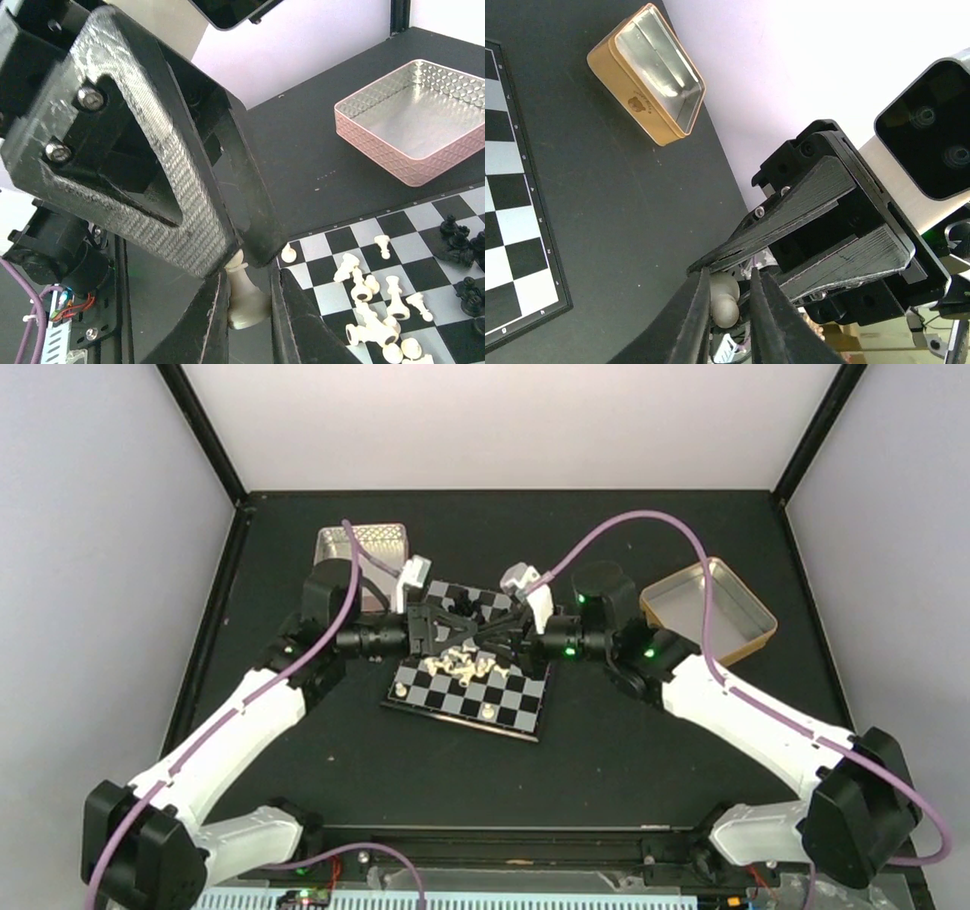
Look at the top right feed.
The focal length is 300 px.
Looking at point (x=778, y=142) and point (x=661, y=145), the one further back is point (x=778, y=142).
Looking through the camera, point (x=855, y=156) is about 0.152 m away.
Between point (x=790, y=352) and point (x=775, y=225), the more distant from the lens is point (x=775, y=225).
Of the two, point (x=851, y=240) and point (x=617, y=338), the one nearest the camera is point (x=851, y=240).
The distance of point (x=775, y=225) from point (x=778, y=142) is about 0.643 m.
